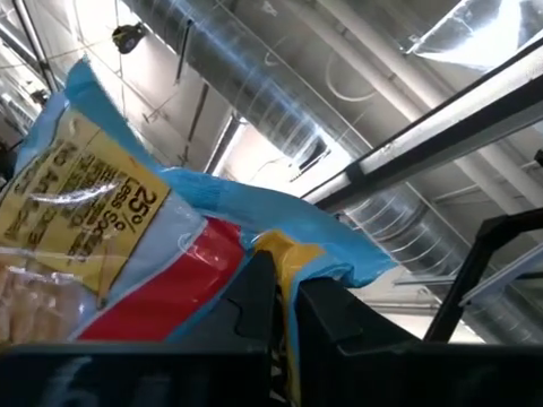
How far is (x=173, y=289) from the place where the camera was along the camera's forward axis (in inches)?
4.01

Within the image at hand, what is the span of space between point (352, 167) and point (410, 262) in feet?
2.209

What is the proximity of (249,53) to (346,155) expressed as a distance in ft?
2.529

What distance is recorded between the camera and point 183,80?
9.773 feet

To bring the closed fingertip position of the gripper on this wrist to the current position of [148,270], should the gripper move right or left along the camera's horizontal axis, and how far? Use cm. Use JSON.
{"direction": "left", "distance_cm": 3.9}

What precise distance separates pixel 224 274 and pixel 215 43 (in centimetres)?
216.4

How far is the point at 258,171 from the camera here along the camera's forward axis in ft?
10.331

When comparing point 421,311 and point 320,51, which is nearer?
point 320,51

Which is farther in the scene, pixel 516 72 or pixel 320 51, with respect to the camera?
pixel 320 51

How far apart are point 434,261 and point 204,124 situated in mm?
2199

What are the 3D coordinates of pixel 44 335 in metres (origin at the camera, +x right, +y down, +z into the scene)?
(-0.065, 0.038, 0.099)

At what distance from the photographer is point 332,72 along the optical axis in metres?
1.913

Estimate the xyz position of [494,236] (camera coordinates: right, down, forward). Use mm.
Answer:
(463, 70, 787)

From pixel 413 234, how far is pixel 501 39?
1.056m

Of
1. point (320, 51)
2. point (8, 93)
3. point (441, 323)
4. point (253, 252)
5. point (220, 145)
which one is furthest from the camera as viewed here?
point (8, 93)

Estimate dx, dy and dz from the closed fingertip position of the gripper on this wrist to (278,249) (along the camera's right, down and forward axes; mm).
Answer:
(-1, -8, -10)

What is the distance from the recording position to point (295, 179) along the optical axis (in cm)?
266.9

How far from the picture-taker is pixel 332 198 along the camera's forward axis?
210.7 cm

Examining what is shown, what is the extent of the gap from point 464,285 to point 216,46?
180.3 centimetres

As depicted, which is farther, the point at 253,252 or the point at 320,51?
the point at 320,51

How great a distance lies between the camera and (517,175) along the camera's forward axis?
60.33 inches

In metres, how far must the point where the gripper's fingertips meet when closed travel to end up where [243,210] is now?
0.022

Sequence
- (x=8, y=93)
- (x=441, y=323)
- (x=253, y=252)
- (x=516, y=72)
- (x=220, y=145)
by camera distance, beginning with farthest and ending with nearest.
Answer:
(x=8, y=93) → (x=220, y=145) → (x=516, y=72) → (x=441, y=323) → (x=253, y=252)

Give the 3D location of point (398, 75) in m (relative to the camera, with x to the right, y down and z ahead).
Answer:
(0.536, -0.544, 1.589)

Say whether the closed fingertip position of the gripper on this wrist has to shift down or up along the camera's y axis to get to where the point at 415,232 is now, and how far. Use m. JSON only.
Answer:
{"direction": "down", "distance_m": 0.133}

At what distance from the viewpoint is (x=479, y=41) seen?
1.237 metres

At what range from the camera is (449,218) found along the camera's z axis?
200.9 cm
